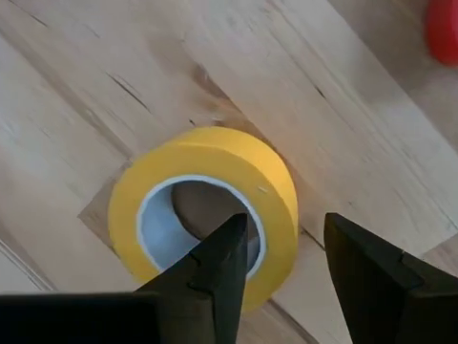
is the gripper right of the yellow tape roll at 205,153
yes

